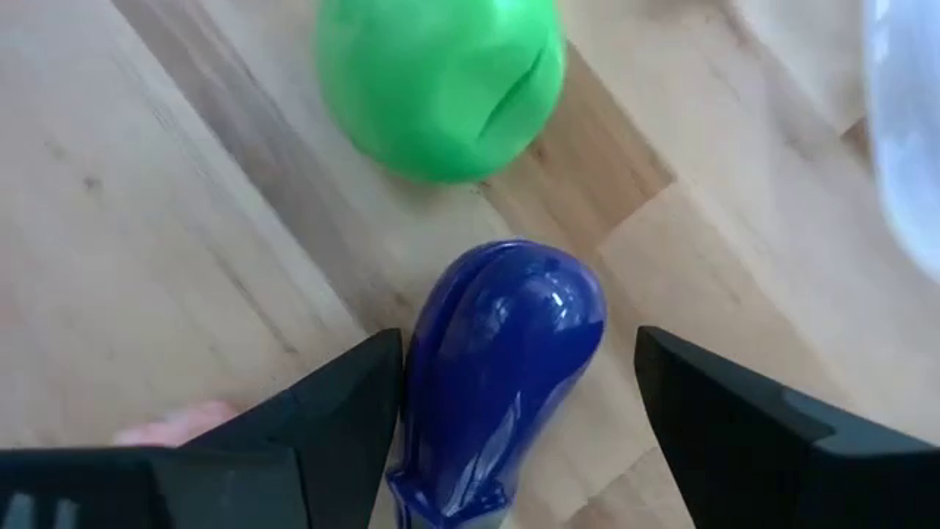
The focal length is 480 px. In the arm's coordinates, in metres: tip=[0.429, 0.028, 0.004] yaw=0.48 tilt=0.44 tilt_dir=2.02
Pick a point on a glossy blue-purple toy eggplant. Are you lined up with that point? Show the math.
Glossy blue-purple toy eggplant: at (500, 360)
Going straight down, the gripper lands at: (524, 349)
Offset right in the image ≈ -0.007 m
Offset up in the image ≈ -0.001 m
Image right, in the arm's axes = (cos(yaw), sin(yaw)) = (cos(0.48), sin(0.48)) = (0.887, 0.462)
Image up, in the arm's axes = (-sin(yaw), cos(yaw)) = (-0.462, 0.887)
Move = offset right * image right + offset up * image up = -0.007 * (0.887, 0.462) + (-0.001) * (-0.462, 0.887) = (-0.006, -0.004) m
Goal = tip + move = (0.429, 0.028) + (-0.006, -0.004) = (0.423, 0.024) m
Distance to move = sqrt((-0.006)^2 + (-0.004)^2) = 0.007 m
Lined up (within 0.02 m)? 0.007 < 0.02, so yes
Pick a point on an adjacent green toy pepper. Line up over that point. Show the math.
Adjacent green toy pepper: at (442, 80)
Going straight down, the gripper lands at: (524, 349)
Offset right in the image ≈ -0.018 m
Offset up in the image ≈ 0.049 m
Image right, in the arm's axes = (cos(yaw), sin(yaw)) = (cos(0.48), sin(0.48)) = (0.887, 0.462)
Image up, in the arm's axes = (-sin(yaw), cos(yaw)) = (-0.462, 0.887)
Move = offset right * image right + offset up * image up = -0.018 * (0.887, 0.462) + 0.049 * (-0.462, 0.887) = (-0.039, 0.035) m
Goal = tip + move = (0.429, 0.028) + (-0.039, 0.035) = (0.390, 0.063) m
Distance to move = sqrt((-0.039)^2 + 0.035^2) = 0.052 m
Lined up already (within 0.02 m)? 0.052 >= 0.02, so no
